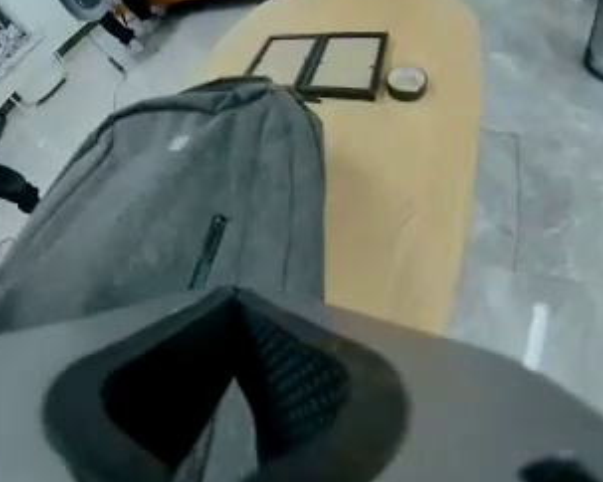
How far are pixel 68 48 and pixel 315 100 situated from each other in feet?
10.071

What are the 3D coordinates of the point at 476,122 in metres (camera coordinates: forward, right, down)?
(0.298, 0.198, -0.118)

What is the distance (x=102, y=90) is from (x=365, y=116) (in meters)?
1.732

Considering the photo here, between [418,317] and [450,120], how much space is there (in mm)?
211

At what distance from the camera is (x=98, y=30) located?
1.880 m

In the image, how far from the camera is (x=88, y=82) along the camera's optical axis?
4.771 ft

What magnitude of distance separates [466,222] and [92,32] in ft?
10.527

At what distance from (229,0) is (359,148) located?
1785 millimetres

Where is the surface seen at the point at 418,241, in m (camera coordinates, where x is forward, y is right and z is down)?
(0.273, 0.105, 0.004)

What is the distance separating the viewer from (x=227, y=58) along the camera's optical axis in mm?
451

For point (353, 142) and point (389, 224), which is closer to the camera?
point (389, 224)

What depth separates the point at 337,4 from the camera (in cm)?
44.5

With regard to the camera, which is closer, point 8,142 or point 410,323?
point 410,323

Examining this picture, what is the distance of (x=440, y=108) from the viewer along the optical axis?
1.035 ft

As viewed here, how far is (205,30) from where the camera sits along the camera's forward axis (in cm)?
132.1

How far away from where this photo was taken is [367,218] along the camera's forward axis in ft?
0.965

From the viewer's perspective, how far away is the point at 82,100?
136.9cm

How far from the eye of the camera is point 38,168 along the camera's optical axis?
3.951 ft

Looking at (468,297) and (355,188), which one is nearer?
(355,188)

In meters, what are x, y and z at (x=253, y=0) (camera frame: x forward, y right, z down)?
(1.330, -0.239, -1.344)

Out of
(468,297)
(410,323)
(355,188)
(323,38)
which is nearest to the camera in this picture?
(410,323)

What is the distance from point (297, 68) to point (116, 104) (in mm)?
1332

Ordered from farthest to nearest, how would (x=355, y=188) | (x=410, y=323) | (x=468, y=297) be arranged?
(x=468, y=297) > (x=355, y=188) > (x=410, y=323)
